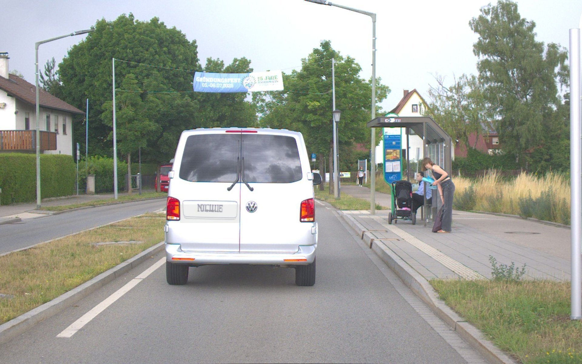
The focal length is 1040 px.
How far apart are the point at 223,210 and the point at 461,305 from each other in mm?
3030

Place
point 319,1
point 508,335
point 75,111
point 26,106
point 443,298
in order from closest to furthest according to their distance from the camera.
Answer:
point 508,335 < point 443,298 < point 319,1 < point 26,106 < point 75,111

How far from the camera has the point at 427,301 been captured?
38.9 feet

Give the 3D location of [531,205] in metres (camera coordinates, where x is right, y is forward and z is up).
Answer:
(6.85, 29.36, -0.77)

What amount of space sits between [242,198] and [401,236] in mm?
9601

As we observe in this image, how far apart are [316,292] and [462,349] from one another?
3.86 meters

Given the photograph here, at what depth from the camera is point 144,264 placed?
15.3 m

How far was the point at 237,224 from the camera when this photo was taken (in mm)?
11868

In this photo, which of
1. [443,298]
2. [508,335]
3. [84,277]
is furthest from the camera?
[84,277]

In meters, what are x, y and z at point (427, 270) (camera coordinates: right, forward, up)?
(1.85, 13.84, -1.22)

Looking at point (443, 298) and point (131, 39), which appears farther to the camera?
point (131, 39)

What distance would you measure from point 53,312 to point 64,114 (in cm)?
6341

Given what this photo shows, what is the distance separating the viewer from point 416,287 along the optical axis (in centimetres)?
1288

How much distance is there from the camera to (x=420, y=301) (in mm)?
11846

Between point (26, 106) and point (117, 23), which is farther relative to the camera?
point (117, 23)

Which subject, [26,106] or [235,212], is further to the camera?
[26,106]

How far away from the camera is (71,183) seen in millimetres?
51980

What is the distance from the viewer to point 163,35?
77676 mm

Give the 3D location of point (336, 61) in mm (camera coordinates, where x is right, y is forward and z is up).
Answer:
(2514, 55727, 6229)

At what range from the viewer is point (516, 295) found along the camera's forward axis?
1097cm

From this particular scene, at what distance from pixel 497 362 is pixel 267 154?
4.87 metres

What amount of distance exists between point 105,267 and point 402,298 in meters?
4.39

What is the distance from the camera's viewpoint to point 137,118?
54.2 metres
